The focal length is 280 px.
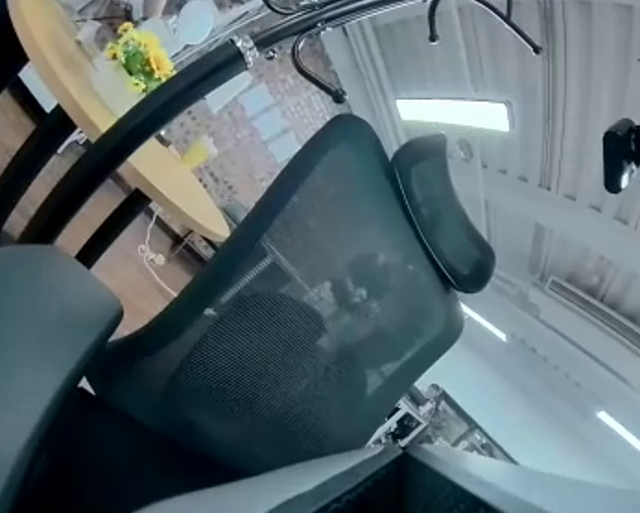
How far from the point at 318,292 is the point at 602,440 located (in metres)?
4.250

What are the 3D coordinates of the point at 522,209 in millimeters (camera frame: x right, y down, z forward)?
(1697, -469, 1985)

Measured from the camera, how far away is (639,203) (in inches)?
43.32

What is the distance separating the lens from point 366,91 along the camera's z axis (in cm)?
277.4

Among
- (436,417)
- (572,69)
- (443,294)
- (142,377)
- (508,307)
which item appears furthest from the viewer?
(436,417)

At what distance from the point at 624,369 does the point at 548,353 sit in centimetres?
109.7

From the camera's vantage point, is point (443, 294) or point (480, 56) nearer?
point (443, 294)

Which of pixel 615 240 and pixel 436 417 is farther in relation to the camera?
pixel 436 417

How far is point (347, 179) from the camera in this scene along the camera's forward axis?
0.402m

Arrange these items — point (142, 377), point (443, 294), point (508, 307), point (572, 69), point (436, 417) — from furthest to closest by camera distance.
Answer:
point (436, 417) > point (508, 307) > point (572, 69) > point (443, 294) > point (142, 377)

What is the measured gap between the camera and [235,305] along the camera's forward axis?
34.4 cm

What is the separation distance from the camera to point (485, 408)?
290.5cm

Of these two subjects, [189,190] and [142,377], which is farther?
[189,190]

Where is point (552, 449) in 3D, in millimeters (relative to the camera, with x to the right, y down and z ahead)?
(2803, 2392, 2147)

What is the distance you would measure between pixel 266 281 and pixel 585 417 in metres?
4.191

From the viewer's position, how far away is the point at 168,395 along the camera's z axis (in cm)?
32.7

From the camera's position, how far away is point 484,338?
342.1 cm

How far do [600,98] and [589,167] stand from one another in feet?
1.657

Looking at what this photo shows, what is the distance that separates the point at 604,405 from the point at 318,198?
390.7cm

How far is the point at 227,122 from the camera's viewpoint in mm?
2490

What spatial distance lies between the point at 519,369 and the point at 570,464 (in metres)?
1.472

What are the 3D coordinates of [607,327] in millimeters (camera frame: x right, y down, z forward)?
(2362, 520, 1479)

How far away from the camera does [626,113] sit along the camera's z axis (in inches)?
37.76
